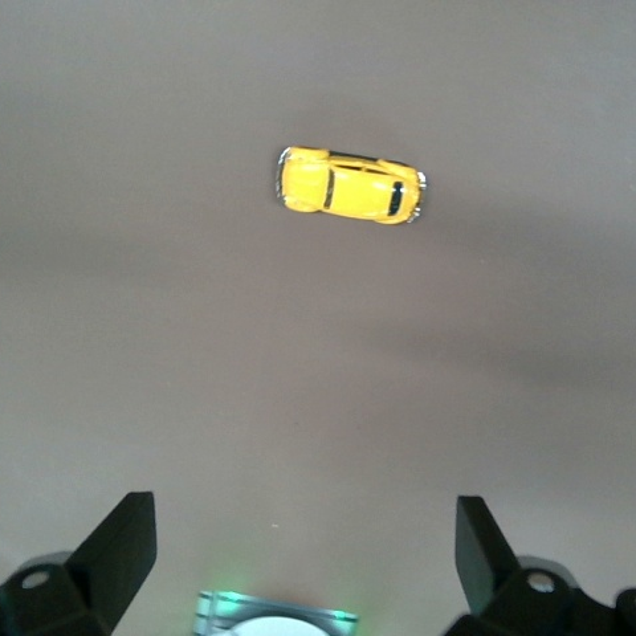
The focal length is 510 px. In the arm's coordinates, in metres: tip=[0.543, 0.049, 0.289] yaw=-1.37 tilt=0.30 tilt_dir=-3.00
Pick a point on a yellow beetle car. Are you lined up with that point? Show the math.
Yellow beetle car: pixel (318, 179)
Where the gripper would land: (332, 250)
Error right in the picture ~ -0.008 m
Error up in the picture ~ 0.062 m
Picture right, in the arm's axes = (cos(yaw), sin(yaw)) = (cos(-1.37), sin(-1.37)) = (0.199, -0.980)
Picture up, in the arm's axes = (-sin(yaw), cos(yaw)) = (0.980, 0.199)
Move = error right * picture right + error up * picture up = -0.008 * (0.199, -0.980) + 0.062 * (0.980, 0.199) = (0.059, 0.020) m
Goal = tip + move = (0.543, 0.049) + (0.059, 0.020) = (0.602, 0.069) m
Distance to move = sqrt(0.059**2 + 0.020**2) = 0.062 m
Lined up (within 0.02 m)? 0.062 >= 0.02, so no
